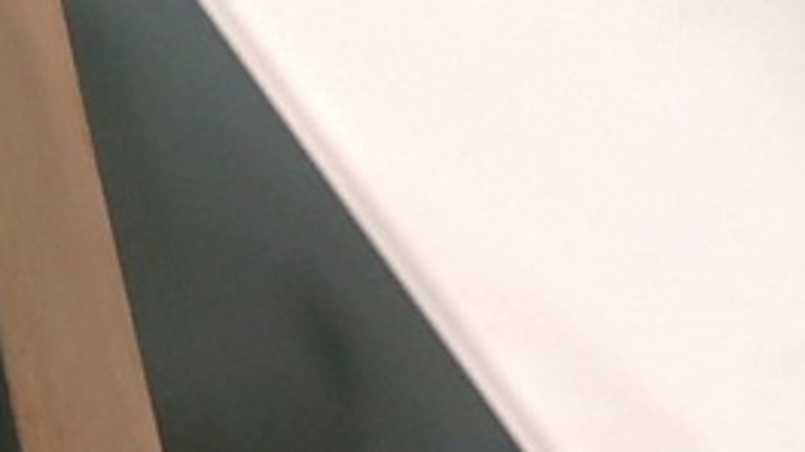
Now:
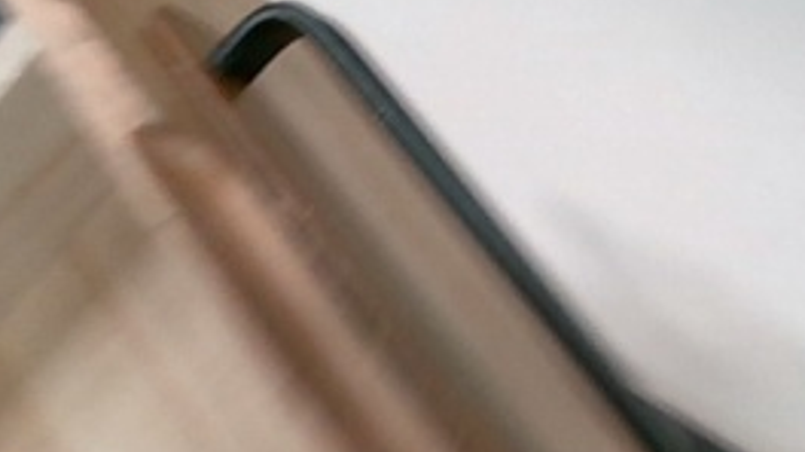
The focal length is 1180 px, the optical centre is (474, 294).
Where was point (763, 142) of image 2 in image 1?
out of view
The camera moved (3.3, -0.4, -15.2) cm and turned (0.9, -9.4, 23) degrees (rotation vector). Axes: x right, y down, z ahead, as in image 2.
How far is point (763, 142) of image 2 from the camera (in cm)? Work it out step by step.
Match in image 1: out of view, so can't triangulate
Estimated depth ≈ 49.9 cm
